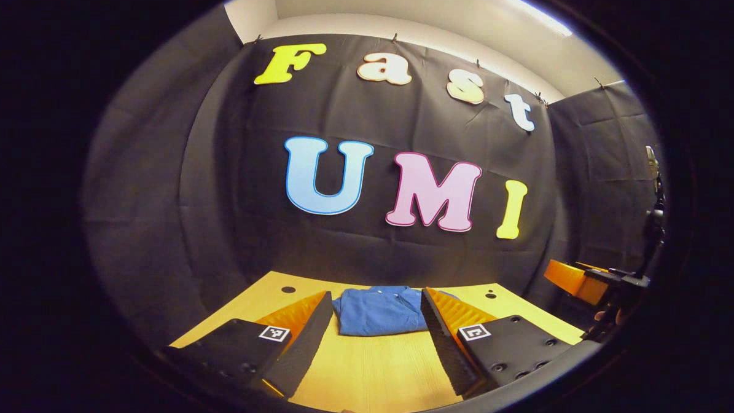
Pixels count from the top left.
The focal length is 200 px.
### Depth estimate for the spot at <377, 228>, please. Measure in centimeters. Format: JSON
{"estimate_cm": 74.0}

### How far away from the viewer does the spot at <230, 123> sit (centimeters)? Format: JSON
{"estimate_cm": 61.4}

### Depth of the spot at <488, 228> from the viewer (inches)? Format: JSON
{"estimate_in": 28.2}

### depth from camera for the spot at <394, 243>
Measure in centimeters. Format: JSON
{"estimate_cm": 74.7}

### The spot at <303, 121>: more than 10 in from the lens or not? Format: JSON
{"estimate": true}

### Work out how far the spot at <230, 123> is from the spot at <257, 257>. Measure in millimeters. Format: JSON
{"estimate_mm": 694}

